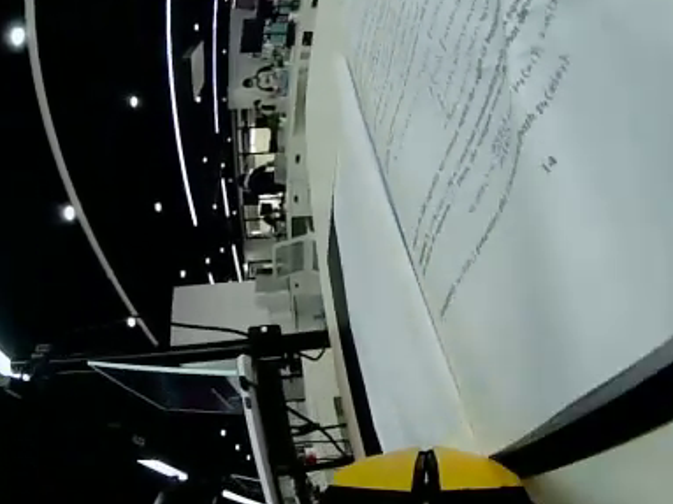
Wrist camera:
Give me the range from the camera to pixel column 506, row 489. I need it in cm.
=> 7
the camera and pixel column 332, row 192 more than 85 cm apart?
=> no
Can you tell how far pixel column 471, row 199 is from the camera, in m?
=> 0.09
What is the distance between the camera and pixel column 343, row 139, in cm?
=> 33
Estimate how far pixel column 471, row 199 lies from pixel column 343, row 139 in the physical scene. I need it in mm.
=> 264
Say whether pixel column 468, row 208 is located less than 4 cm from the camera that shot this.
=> no
